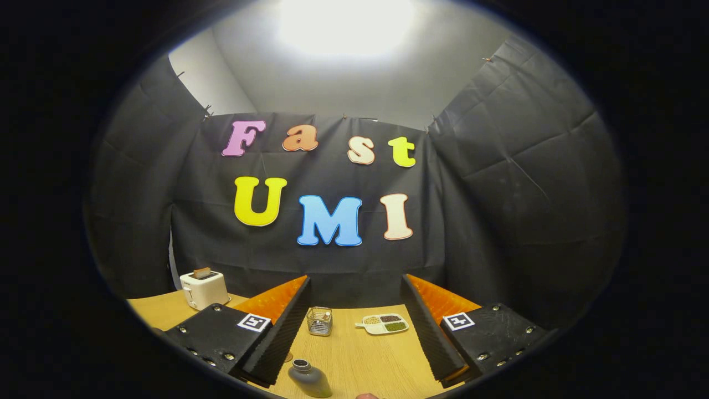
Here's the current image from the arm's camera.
[request] What is the depth value of the surface at (389, 110)?
[reply] The estimated depth of the surface at (389, 110) from the camera is 206.6 cm.
[request] The surface at (344, 313) is how far from the camera?
[reply] In this image, the depth of the surface at (344, 313) is roughly 64.4 cm.
[request] i need the depth for the surface at (376, 207)
[reply] Judging by eye, the surface at (376, 207) is 96.0 cm from the camera.
[request] How much distance separates the camera from the surface at (238, 176)?
[reply] The surface at (238, 176) has a depth from the camera of 89.9 cm.
[request] Please report the distance between the lens and the surface at (369, 306).
[reply] The estimated depth of the surface at (369, 306) from the camera is 78.5 cm.
